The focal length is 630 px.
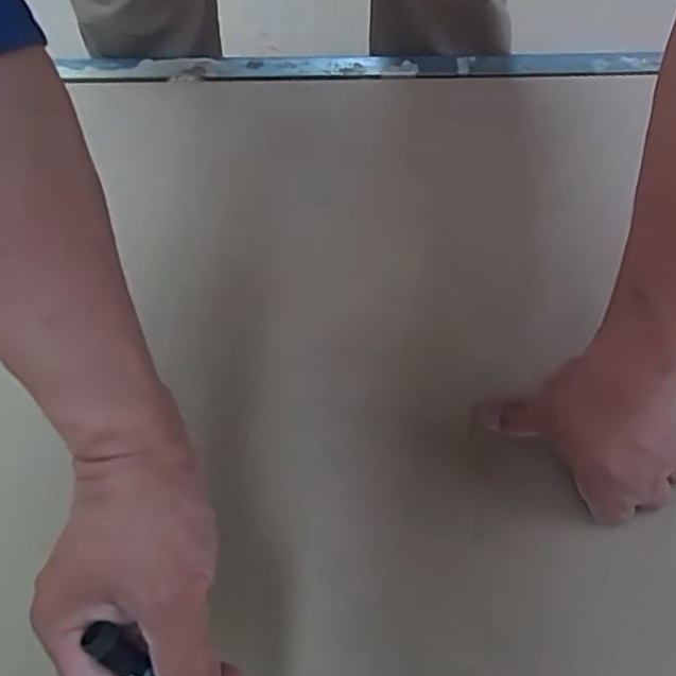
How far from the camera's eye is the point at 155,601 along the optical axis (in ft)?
0.889

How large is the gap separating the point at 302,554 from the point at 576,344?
27.1cm

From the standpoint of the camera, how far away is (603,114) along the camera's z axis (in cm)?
57.2

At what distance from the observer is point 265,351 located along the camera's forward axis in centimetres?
51.7

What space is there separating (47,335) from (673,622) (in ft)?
1.379

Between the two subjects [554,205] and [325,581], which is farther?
[554,205]

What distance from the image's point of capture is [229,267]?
0.569 meters

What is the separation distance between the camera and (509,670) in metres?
0.402

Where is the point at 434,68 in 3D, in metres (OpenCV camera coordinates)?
(0.108, -0.299, 0.697)

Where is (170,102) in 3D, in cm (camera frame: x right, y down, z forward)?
(-18.1, -25.6, 69.6)

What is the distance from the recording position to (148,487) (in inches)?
11.34

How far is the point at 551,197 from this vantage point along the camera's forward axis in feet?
1.895

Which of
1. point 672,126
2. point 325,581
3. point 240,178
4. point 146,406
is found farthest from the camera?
point 240,178

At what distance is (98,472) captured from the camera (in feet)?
0.943

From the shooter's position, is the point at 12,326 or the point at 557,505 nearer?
the point at 12,326

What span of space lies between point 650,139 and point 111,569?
308 mm

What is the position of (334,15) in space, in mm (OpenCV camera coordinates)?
(-6, -787, 1543)

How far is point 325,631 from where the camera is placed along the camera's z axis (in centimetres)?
42.0

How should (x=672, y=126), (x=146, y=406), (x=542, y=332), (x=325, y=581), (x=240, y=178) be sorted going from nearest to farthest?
1. (x=672, y=126)
2. (x=146, y=406)
3. (x=325, y=581)
4. (x=542, y=332)
5. (x=240, y=178)

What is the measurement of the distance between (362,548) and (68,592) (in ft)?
0.706

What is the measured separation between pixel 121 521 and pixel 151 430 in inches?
1.65

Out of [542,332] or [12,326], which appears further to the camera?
[542,332]

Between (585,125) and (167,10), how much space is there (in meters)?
0.447
